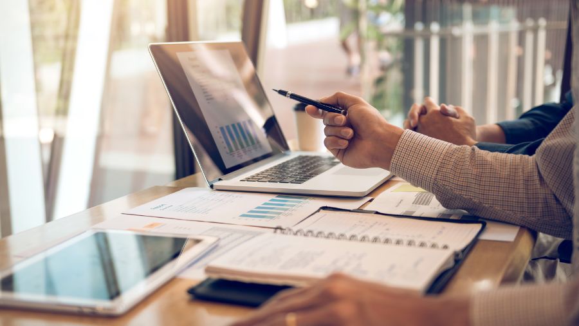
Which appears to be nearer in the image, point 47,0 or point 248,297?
point 248,297

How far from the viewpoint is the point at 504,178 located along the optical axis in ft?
2.97

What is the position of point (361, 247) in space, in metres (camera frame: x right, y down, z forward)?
(0.09, 0.10, 0.70)

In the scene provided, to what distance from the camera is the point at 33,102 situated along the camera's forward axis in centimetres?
212

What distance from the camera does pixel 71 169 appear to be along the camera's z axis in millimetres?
2449

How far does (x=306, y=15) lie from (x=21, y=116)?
2.39m

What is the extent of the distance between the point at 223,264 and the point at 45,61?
1.86m

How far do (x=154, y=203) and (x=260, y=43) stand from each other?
1961mm

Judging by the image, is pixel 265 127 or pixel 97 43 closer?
pixel 265 127

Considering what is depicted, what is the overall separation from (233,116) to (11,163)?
110cm

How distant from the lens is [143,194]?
1140 millimetres

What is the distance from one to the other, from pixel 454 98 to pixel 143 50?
2.24 m

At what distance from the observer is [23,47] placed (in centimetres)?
206

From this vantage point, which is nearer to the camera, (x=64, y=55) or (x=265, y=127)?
(x=265, y=127)

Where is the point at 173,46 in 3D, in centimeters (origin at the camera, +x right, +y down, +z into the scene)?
(-25, -25, 124)

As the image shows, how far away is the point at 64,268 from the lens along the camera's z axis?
2.24ft

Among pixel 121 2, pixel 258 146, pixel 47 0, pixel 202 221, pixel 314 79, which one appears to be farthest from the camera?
pixel 314 79

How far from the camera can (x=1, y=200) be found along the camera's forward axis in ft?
6.57

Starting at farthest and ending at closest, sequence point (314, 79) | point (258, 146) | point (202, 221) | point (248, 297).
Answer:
point (314, 79), point (258, 146), point (202, 221), point (248, 297)

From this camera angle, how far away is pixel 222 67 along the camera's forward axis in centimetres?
139

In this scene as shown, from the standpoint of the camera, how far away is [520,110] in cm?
396

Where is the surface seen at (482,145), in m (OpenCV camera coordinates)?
(0.43, -0.04, 1.26)

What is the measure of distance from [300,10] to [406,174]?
3122 mm
